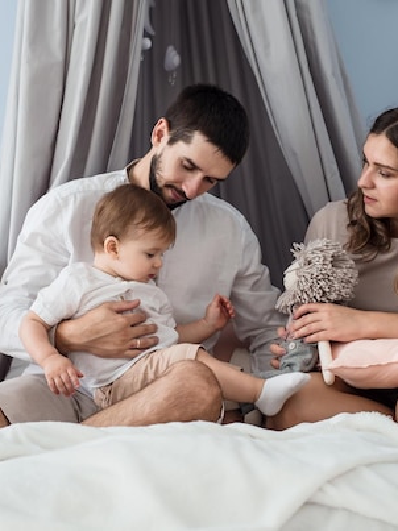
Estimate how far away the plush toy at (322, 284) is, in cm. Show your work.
Opposite edges: (328, 238), (296, 371)
Real size ≈ 28.9 cm
Size in the image = √((328 − 296)² + (371 − 238)²) = 137 px
Focal length ≈ 940 px
Distance from the camera = focal length × real size ÷ size in the image = 940 × 28.9 ÷ 137 = 198.3 cm
